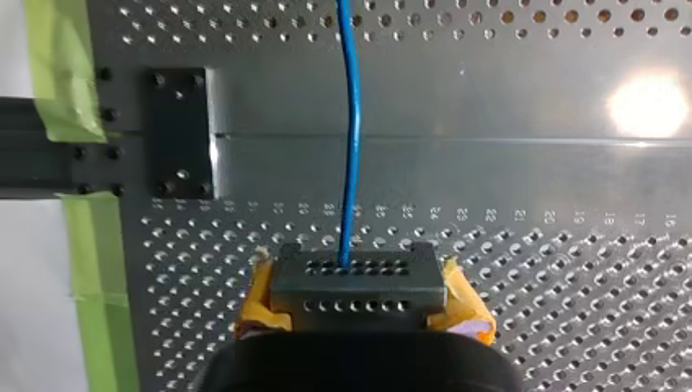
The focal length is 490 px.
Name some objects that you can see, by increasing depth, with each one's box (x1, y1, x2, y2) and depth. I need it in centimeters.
- black metal bracket: [142, 69, 214, 199]; 36.8 cm
- green tape: [24, 0, 106, 142]; 37.4 cm
- green tape: [62, 193, 139, 392]; 40.8 cm

